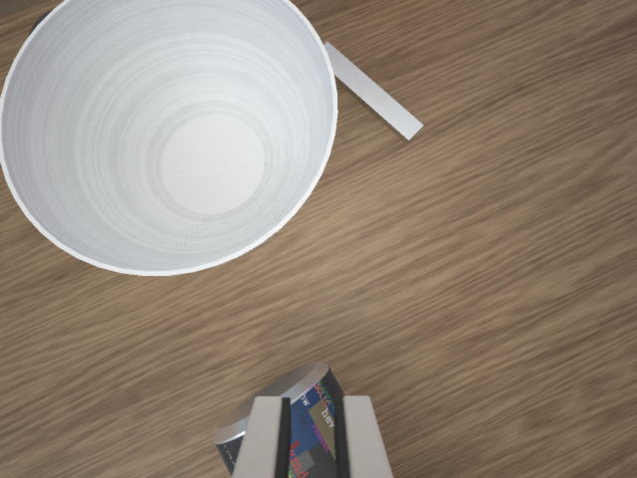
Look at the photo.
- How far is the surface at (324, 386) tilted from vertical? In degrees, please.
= 31
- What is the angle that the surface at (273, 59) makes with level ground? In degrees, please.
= 59
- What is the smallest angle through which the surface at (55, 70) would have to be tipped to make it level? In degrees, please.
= 70
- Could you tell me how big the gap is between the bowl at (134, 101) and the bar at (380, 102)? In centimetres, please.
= 5.1
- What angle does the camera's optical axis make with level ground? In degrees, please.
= 80
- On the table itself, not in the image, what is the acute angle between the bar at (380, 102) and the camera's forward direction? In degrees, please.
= 44
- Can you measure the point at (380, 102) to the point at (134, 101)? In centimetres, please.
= 15.6
